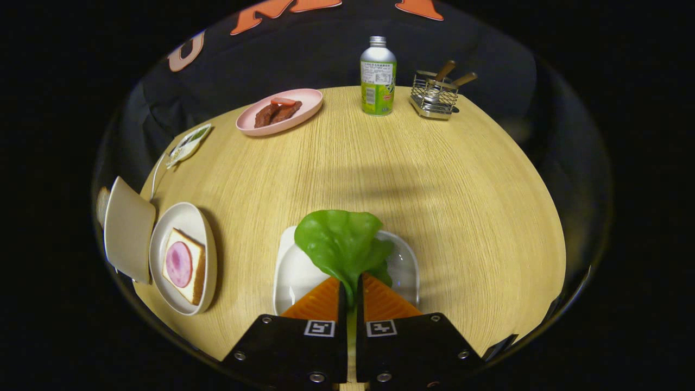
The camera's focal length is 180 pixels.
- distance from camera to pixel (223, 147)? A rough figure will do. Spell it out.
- Thirty centimetres
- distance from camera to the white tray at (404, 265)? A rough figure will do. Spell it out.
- Sixteen centimetres
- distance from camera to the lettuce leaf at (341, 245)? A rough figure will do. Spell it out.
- Fifteen centimetres
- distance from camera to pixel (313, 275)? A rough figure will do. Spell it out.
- Seventeen centimetres
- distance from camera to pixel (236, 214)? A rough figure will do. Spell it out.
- Twenty-one centimetres
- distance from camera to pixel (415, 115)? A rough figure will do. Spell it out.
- Thirty-one centimetres
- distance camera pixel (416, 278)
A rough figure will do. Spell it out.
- Fifteen centimetres
